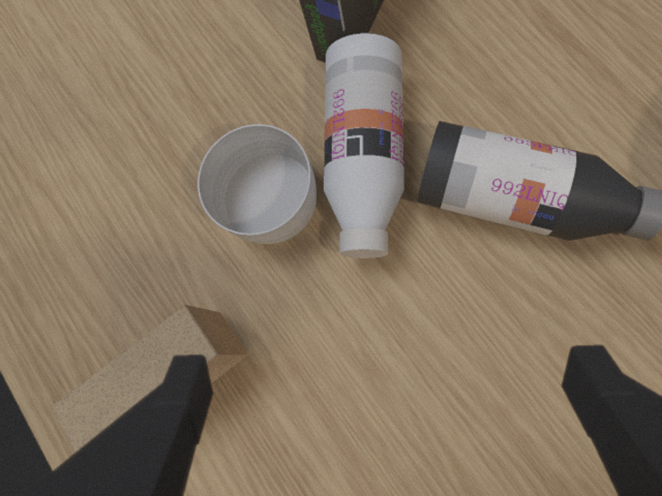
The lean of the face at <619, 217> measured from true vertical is 44°.
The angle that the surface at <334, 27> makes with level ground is 90°.
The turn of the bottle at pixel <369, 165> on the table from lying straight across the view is 89°.
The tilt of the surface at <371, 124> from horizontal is 15°.
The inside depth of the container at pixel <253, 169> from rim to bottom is 4.1 centimeters.
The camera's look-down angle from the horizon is 76°.
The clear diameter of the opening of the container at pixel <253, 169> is 7.1 centimeters.
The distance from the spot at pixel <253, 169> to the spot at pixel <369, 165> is 10.0 centimeters.
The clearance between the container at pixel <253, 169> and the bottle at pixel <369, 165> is 0.6 centimeters.
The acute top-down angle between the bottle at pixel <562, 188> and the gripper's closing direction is 19°.
